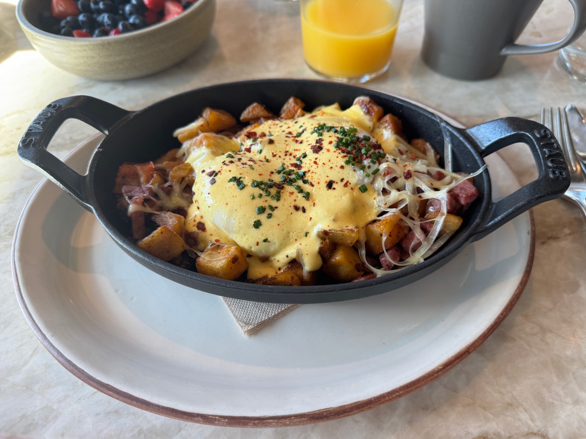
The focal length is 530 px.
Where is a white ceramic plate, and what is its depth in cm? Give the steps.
Location: (272, 361)
Opposite edges: (23, 309), (490, 330)
Size in pixels = √((490 - 23)² + (330 - 309)²) = 467 px
Actual size ≈ 22.9 cm
Depth = focal length · actual size / size in pixels = 530 · 22.9 / 467 = 26.0 cm
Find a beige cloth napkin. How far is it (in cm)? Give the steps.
Location: (255, 313)
Opposite edges: (230, 312), (298, 305)
Size in pixels = √((298 - 230)² + (312 - 305)²) = 68 px
Actual size ≈ 3.4 cm
Depth = focal length · actual size / size in pixels = 530 · 3.4 / 68 = 26.5 cm
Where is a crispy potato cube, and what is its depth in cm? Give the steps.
Location: (222, 262)
Opposite edges: (195, 262), (247, 262)
Size in pixels = 247 - 195 = 52 px
Actual size ≈ 2.5 cm
Depth = focal length · actual size / size in pixels = 530 · 2.5 / 52 = 25.5 cm
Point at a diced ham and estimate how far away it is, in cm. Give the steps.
Location: (133, 175)
Opposite edges: (114, 185), (154, 167)
Size in pixels = √((154 - 114)² + (185 - 167)²) = 44 px
Actual size ≈ 2.4 cm
Depth = focal length · actual size / size in pixels = 530 · 2.4 / 44 = 28.9 cm
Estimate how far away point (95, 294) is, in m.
0.277
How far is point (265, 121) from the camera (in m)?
0.327
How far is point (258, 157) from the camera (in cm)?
29.7
